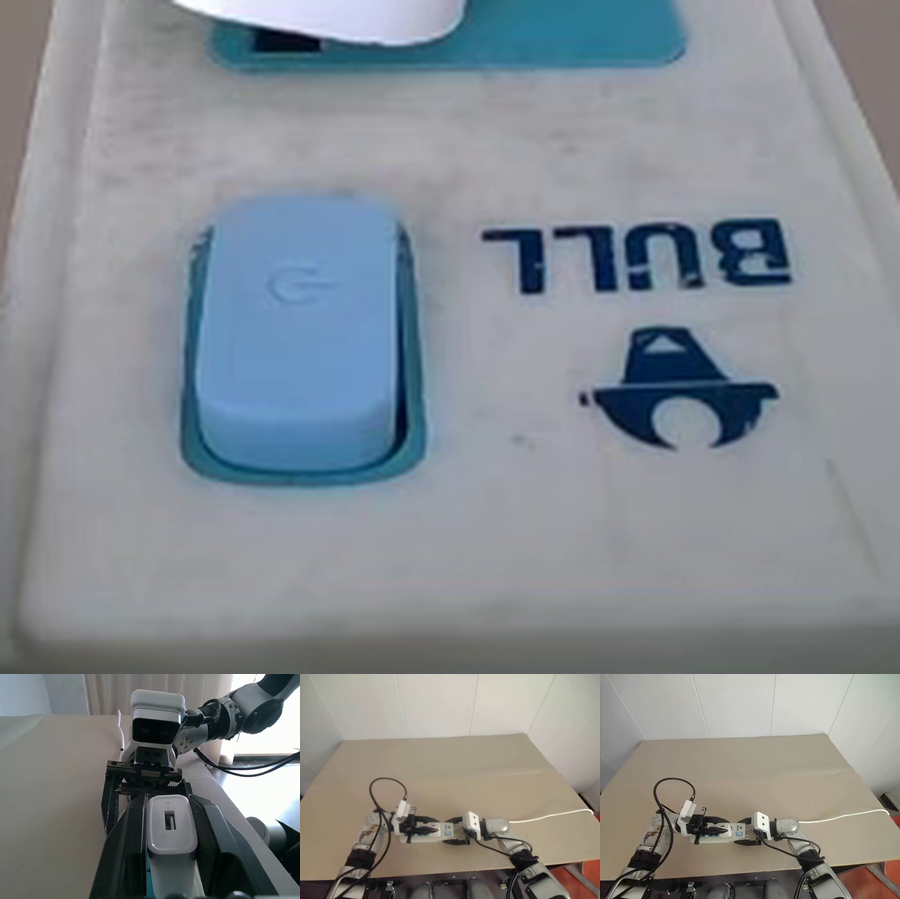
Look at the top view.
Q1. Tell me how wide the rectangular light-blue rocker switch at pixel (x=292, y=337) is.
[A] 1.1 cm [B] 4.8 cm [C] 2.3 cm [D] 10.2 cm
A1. [A] 1.1 cm

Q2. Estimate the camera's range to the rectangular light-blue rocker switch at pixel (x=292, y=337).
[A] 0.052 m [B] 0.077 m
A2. [B] 0.077 m

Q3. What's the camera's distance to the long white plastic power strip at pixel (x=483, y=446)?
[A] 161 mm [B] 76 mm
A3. [B] 76 mm

